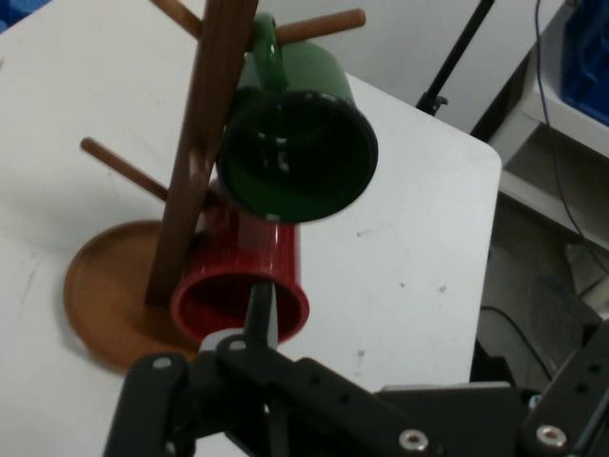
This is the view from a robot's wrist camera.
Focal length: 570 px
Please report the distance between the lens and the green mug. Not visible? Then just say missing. That's 38.3cm.
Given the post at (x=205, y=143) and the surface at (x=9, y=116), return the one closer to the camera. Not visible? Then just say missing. I'd say the post at (x=205, y=143).
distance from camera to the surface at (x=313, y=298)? Roughly 55.1cm.
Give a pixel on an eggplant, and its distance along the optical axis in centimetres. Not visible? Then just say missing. missing
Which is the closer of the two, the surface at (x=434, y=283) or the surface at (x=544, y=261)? Should be the surface at (x=434, y=283).
